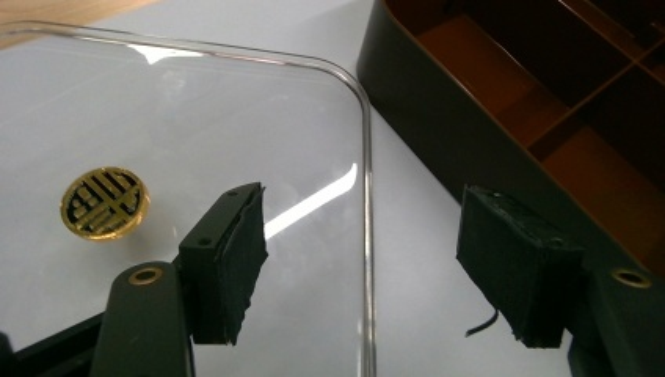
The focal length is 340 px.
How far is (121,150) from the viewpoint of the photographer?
0.620 feet

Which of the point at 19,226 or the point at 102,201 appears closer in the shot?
the point at 102,201

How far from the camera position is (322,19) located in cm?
25.4

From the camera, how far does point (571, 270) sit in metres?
0.065

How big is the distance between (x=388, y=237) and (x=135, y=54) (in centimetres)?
19.6

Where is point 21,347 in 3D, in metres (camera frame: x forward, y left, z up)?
(0.147, 0.135, -0.069)

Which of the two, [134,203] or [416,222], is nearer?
[134,203]

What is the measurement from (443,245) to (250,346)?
115 millimetres

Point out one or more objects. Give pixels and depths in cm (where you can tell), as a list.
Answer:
- gold round sticker (105, 203): 14.4 cm
- clear lid (195, 142)

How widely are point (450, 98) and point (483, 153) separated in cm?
3.2

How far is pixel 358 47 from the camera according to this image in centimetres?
24.7

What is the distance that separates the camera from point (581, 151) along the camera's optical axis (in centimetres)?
23.1

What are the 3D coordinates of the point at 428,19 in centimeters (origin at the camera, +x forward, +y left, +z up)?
(25.6, -7.3, 12.8)

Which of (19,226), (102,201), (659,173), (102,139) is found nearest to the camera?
(102,201)

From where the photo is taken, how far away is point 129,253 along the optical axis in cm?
16.8

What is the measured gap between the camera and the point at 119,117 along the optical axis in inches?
7.76

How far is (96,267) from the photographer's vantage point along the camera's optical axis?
0.536 feet

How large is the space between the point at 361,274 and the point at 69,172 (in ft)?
0.540
